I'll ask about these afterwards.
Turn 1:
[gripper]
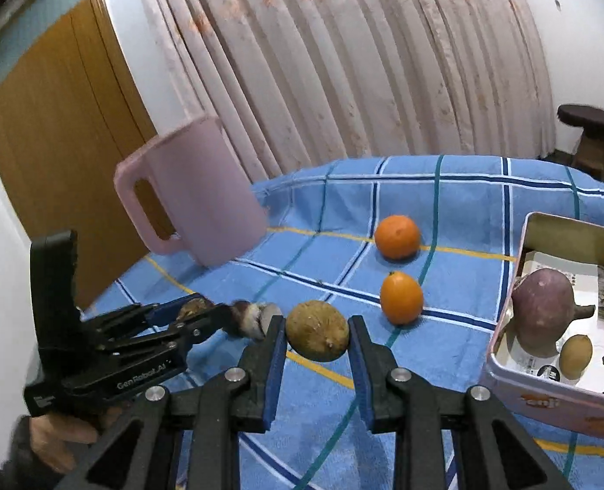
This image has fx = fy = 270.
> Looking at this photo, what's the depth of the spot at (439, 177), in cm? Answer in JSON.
{"answer_cm": 25.4}
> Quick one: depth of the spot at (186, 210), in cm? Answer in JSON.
{"answer_cm": 35.4}
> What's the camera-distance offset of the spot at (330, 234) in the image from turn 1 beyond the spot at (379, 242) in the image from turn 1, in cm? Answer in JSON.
{"answer_cm": 7.9}
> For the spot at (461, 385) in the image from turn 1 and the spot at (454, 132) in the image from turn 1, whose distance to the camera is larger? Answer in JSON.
{"answer": "spot at (454, 132) in the image from turn 1"}
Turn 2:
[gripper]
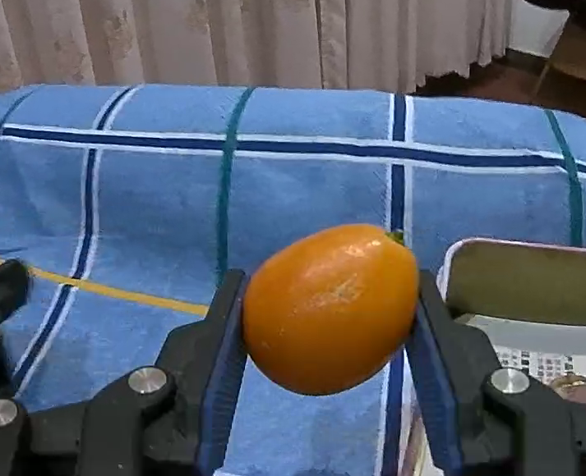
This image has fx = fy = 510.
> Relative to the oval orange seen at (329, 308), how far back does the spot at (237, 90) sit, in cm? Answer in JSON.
{"answer_cm": 16.1}
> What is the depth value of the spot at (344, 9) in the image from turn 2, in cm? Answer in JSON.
{"answer_cm": 130.0}
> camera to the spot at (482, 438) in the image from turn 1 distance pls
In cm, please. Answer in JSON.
{"answer_cm": 4.2}
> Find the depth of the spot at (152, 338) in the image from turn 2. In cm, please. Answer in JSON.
{"answer_cm": 21.0}
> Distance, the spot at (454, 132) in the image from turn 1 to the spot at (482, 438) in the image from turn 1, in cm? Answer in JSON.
{"answer_cm": 133.6}
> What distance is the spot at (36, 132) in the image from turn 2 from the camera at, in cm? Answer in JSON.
{"answer_cm": 25.9}
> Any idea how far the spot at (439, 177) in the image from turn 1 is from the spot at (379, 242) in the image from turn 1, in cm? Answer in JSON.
{"answer_cm": 9.9}
